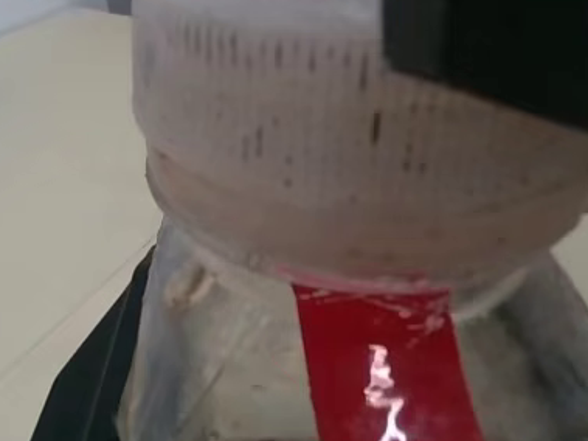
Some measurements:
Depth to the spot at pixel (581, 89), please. about 4.5 centimeters
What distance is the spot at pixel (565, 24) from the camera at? about 4.2 centimeters
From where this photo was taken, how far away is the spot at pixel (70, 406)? about 6.6 centimeters
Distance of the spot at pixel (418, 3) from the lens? about 4.4 centimeters
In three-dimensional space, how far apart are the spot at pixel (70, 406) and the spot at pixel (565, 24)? about 5.9 centimeters
